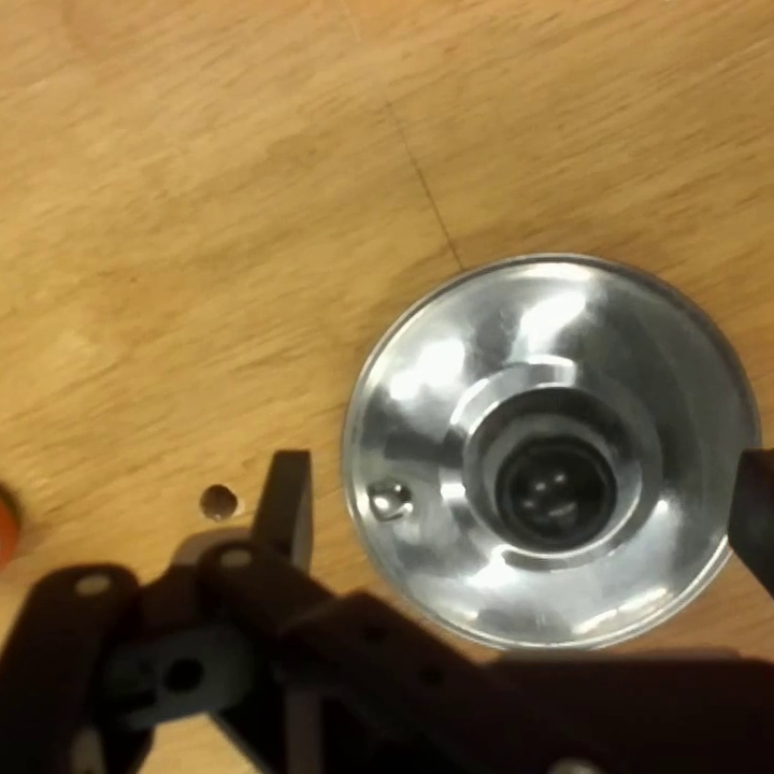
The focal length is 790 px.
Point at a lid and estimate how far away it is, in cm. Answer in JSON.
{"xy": [549, 431], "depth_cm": 16.3}
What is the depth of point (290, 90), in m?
0.18
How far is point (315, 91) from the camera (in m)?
0.18
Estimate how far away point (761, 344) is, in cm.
17.8
